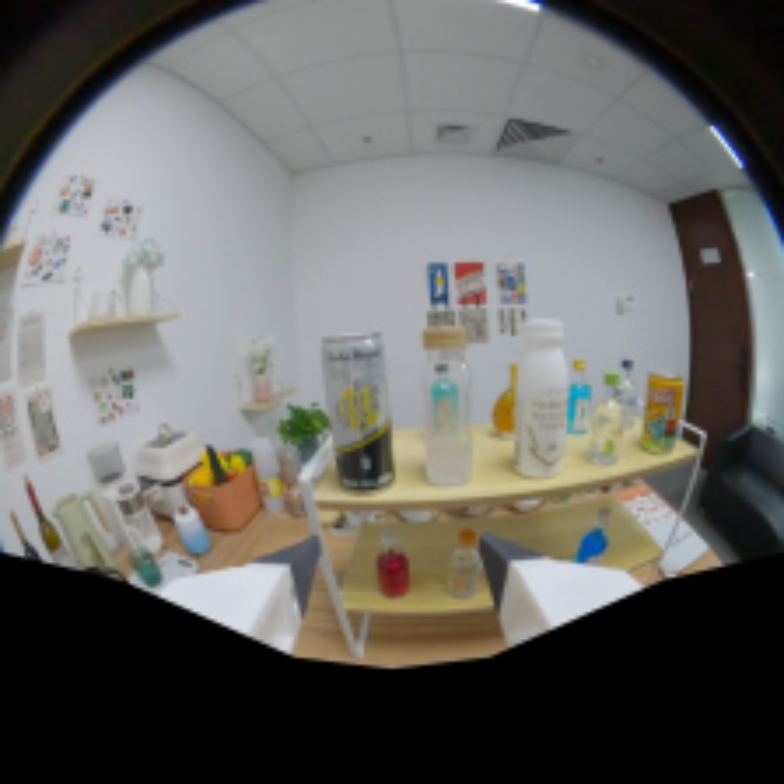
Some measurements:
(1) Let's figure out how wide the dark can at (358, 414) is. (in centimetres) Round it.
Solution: 5 cm
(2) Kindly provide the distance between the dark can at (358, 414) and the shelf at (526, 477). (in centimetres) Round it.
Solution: 17 cm
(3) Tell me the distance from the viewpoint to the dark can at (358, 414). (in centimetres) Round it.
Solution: 25 cm
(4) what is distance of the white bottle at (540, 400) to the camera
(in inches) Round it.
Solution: 10 in
